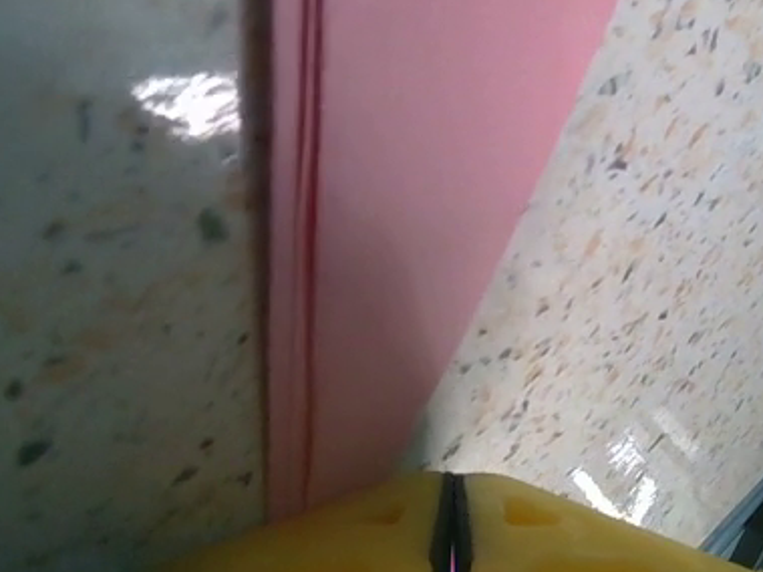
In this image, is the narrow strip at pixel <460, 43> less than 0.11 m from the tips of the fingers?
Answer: Yes.
